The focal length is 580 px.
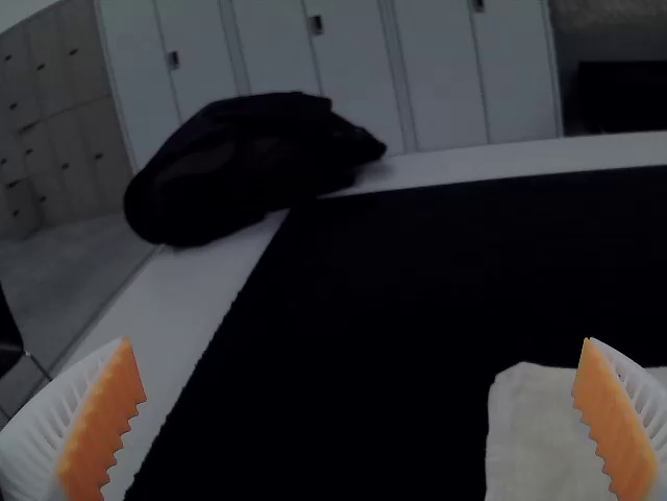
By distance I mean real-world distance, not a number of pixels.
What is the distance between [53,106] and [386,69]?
2.500m

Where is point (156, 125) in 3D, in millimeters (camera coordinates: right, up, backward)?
(-1387, 904, -3537)

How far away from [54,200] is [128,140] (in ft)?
3.255

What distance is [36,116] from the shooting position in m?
3.630

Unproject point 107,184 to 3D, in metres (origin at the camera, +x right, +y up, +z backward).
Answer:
(-1.904, 0.569, -3.859)

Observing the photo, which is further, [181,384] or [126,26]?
[126,26]

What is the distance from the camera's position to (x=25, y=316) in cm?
257.8

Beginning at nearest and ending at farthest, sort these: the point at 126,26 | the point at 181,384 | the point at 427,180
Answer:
the point at 181,384, the point at 427,180, the point at 126,26

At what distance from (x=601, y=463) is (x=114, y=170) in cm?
408.3

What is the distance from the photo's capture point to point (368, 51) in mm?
3216

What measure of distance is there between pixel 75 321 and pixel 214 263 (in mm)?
2016

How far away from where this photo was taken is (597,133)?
3.352 metres

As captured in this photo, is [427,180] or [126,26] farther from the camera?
[126,26]

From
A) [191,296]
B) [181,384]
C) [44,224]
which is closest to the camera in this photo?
[181,384]

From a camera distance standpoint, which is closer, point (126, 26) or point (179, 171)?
point (179, 171)

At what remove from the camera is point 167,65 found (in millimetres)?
3343

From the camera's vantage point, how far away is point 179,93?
342.5cm

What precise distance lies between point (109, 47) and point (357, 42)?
170.7cm

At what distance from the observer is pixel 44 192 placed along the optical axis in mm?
3949

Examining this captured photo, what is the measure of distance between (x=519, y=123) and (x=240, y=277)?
9.620ft

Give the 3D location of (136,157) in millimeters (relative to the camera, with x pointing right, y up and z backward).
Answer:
(-1582, 720, -3655)

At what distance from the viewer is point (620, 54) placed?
3407 millimetres

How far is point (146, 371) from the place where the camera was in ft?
1.820
